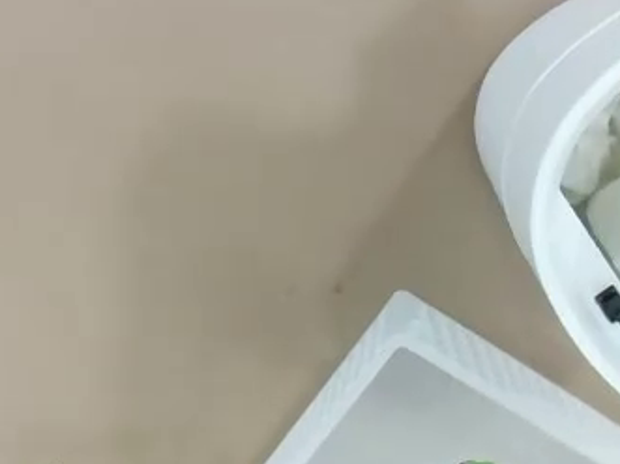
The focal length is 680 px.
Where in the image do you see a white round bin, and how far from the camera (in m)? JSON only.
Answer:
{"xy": [523, 103], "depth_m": 0.216}

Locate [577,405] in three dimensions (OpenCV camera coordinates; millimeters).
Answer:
(144, 90, 339)

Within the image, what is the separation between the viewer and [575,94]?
0.179 m

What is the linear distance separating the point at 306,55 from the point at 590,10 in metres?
0.131

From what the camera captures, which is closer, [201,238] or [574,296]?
[574,296]

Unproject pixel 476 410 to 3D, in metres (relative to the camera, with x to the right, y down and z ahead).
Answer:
(0.094, 0.099, 0.366)

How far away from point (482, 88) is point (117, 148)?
0.590ft

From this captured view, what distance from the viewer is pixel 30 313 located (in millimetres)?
376

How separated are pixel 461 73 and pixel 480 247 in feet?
0.288

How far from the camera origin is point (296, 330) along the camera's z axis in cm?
36.3

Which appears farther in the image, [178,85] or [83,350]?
[83,350]

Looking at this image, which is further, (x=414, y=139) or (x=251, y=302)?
(x=251, y=302)

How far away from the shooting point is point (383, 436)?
0.379 meters

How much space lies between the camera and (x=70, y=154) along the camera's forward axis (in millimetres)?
339

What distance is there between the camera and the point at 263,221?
1.124ft

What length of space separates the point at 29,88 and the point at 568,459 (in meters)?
0.369

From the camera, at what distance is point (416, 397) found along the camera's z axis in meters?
0.367

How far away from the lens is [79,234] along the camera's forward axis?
13.97 inches
